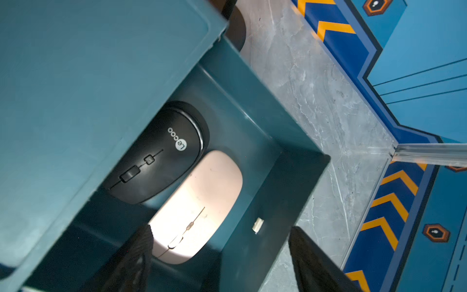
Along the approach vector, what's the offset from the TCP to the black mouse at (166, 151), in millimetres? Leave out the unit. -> 56
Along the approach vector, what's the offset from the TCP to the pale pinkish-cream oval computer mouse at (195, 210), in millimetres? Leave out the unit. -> 50
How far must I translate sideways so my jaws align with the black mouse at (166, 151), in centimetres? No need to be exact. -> 5 left
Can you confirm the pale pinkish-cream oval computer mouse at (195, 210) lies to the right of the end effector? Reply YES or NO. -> NO
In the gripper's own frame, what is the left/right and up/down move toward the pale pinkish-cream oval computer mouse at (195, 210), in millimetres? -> 33 left, 36 down
